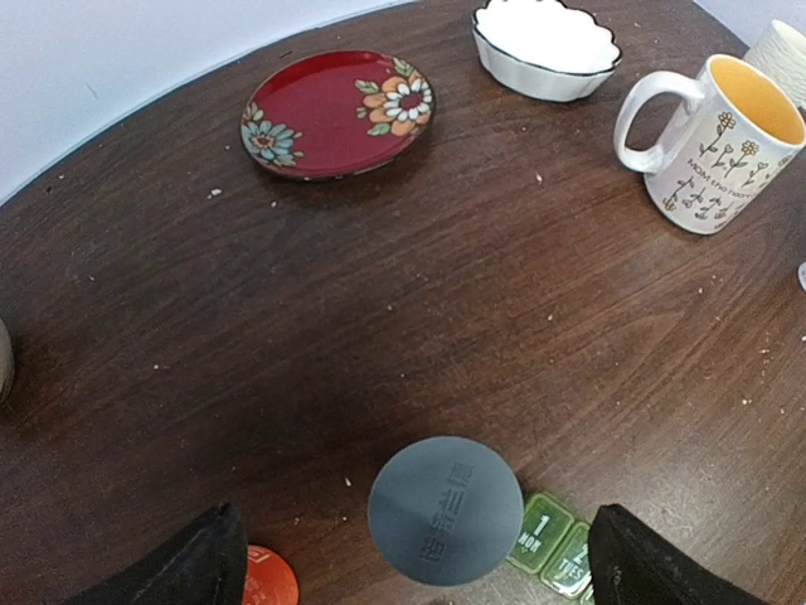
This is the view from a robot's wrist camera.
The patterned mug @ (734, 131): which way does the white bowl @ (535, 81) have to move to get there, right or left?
right
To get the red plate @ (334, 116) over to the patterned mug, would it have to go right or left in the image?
right
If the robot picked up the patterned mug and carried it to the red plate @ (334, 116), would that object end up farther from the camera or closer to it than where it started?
farther
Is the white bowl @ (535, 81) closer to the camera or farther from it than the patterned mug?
farther
